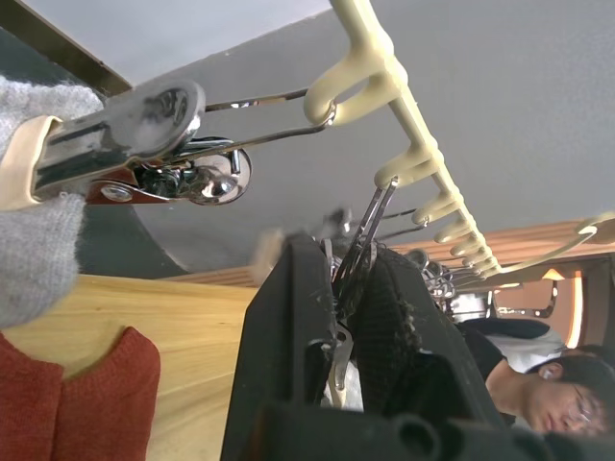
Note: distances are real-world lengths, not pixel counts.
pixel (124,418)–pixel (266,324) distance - 292 mm
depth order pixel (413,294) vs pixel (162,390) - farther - pixel (162,390)
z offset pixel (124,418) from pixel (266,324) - 225 mm
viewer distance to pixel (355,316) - 88 mm
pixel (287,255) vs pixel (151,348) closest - pixel (287,255)
